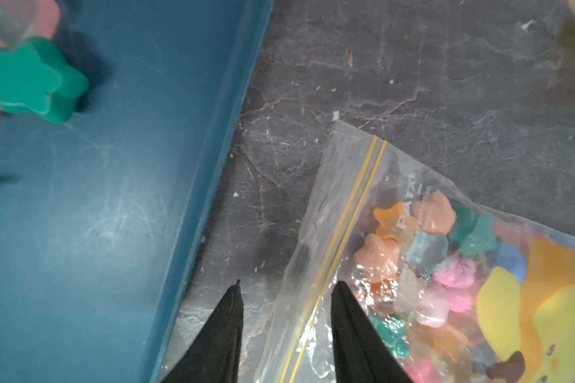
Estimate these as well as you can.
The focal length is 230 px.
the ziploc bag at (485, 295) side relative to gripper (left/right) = Right.
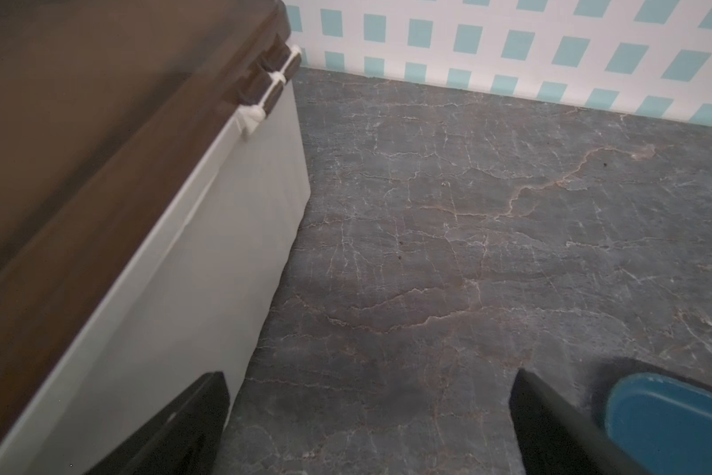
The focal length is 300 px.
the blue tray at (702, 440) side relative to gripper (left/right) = Right.
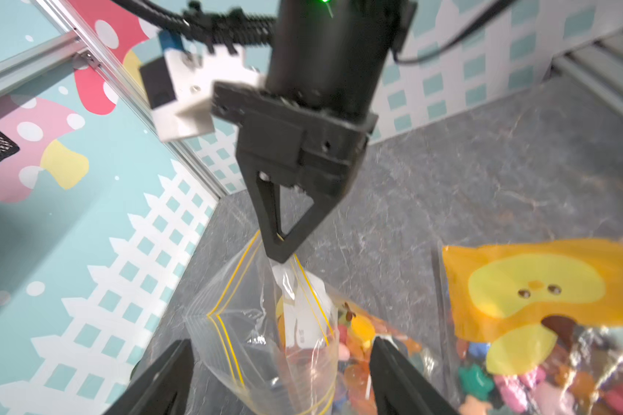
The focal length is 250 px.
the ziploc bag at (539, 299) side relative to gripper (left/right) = Right.
